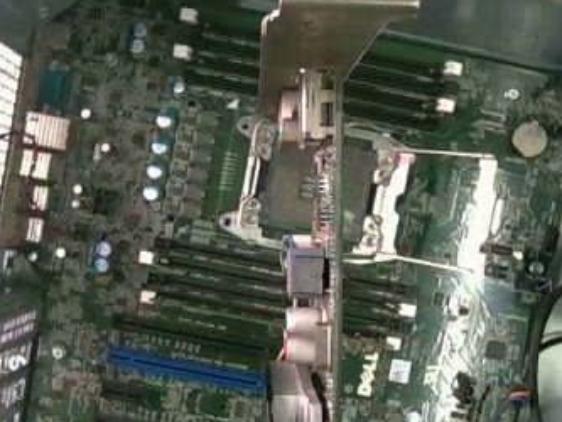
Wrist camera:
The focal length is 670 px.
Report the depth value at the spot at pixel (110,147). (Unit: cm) 37.2 centimeters, roughly.
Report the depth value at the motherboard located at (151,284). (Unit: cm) 36.8 centimeters, roughly.
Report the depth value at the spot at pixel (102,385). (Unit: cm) 37.8 centimeters, roughly.
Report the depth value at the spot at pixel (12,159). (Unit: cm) 34.8 centimeters, roughly.
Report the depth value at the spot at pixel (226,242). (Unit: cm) 38.1 centimeters, roughly.
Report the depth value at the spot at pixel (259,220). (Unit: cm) 38.1 centimeters, roughly.
